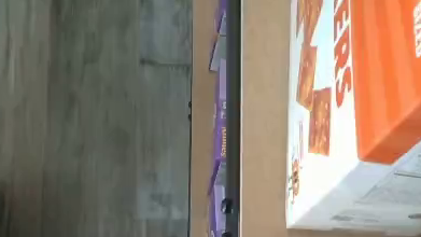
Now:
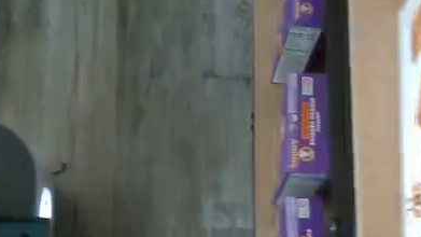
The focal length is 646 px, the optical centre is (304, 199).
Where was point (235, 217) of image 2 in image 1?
[171, 207]
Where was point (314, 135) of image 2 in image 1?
hidden
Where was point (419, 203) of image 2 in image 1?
[296, 180]
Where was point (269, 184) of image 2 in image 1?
[205, 174]
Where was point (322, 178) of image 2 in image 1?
hidden
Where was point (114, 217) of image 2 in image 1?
[43, 205]
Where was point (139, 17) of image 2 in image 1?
[74, 1]
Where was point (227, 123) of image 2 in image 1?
[165, 111]
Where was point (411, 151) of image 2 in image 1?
[293, 128]
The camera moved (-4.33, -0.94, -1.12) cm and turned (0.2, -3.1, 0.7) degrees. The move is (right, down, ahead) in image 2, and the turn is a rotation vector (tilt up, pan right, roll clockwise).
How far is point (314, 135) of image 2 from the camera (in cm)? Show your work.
Match in image 1: hidden, so can't triangulate
Depth by eye ≈ 83.0 cm
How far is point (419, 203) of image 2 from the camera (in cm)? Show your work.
Match in image 1: (296, 180)
Lens distortion: small
With the camera's turn undone = (296, 180) rotated by (-0.2, 3.1, -0.7) degrees = (331, 182)
Parallax in x = 331 - 419 = -88 px
Pixels from centre = 331 - 304 = 27 px
Depth = (focal length * move right - pixels from centre * move ahead) / parallax = (646 * (-4.33) - 27 * (-1.12)) / (-88) = (-2797.18 - (-30.24)) / (-88) = -2766.94 / (-88) = 31.4 cm
